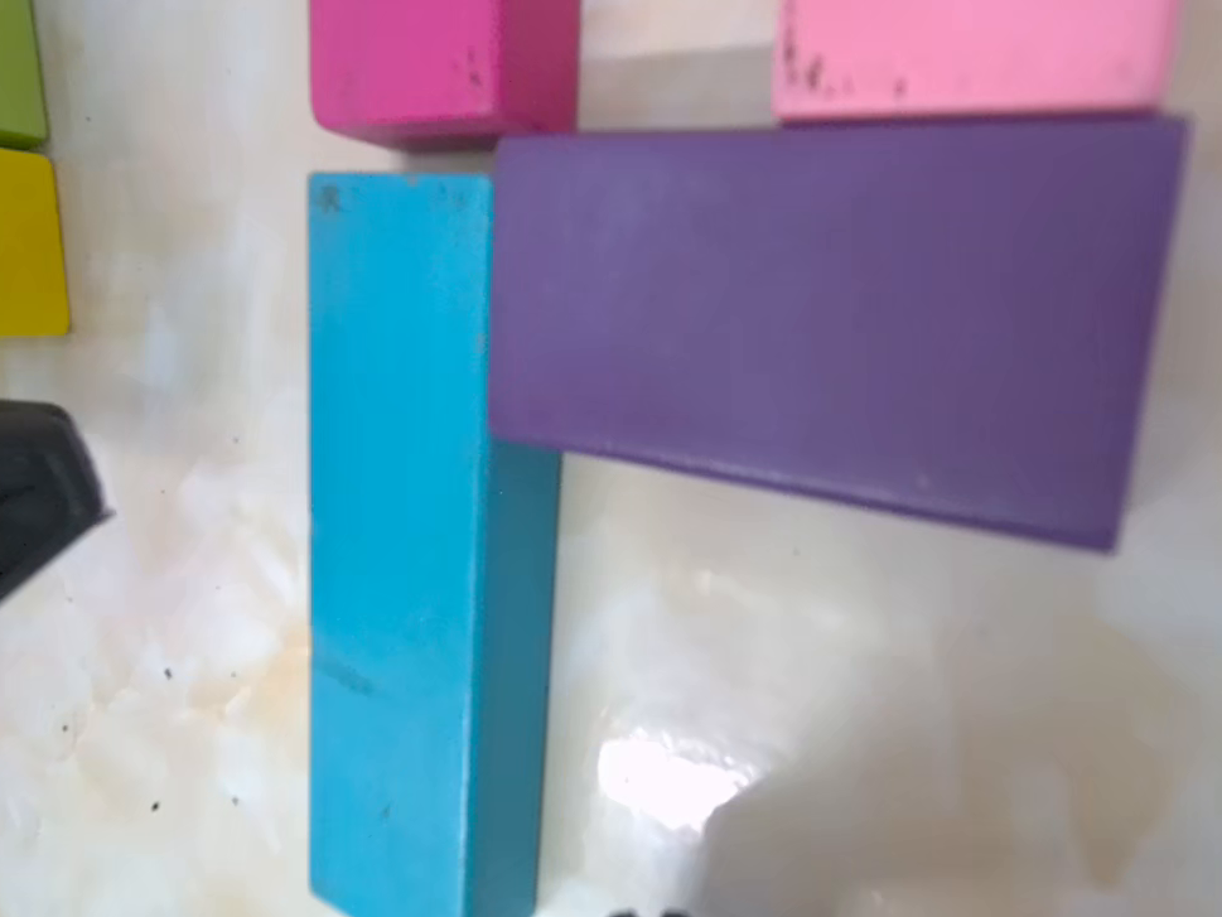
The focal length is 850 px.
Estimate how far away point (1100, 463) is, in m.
0.060
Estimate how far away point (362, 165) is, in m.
0.116
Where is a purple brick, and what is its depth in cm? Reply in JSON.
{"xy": [836, 312], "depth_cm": 6.9}
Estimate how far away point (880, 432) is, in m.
0.068
